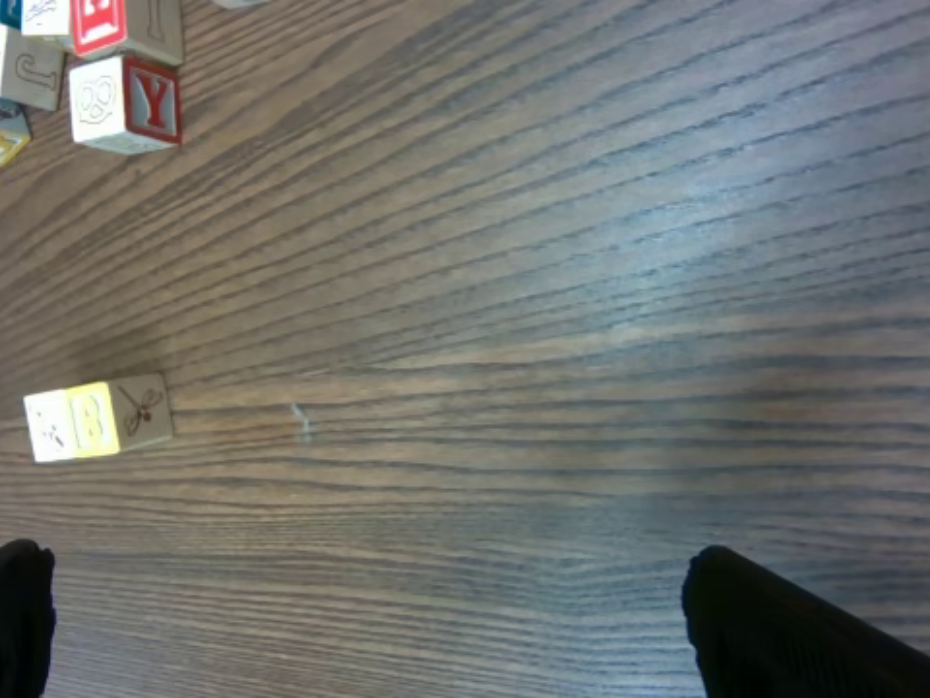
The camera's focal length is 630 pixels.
In the left-right direction, how far is the red-faced cube near (123, 88) from the fingers? 10.1 centimeters left
I want to know how far the red-faced cube near (123, 88) is from the camera. about 23.8 centimeters
Point the gripper at the red-faced cube near (123, 88): going by the camera picture, up or down? up
